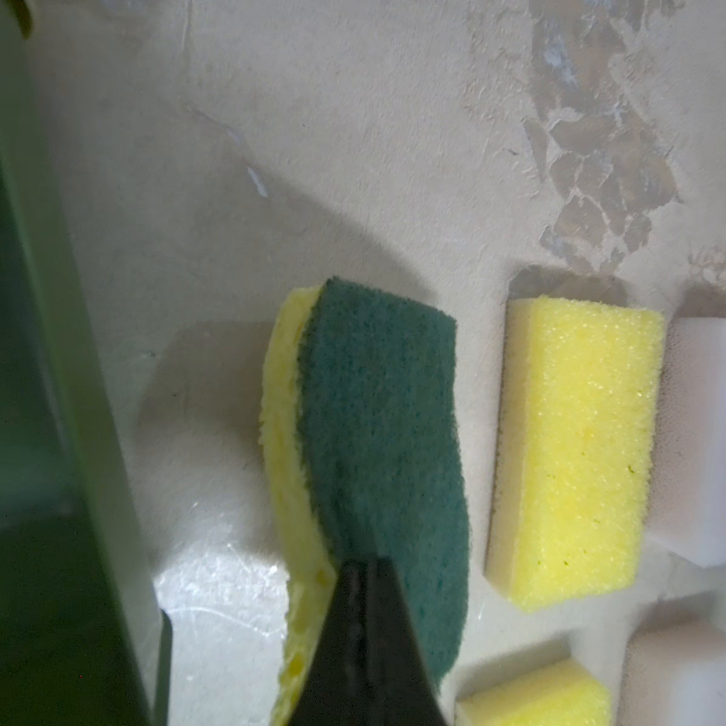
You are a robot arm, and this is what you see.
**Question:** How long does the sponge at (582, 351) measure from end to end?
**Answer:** 11 cm

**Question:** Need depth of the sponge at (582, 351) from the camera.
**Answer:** 16 cm

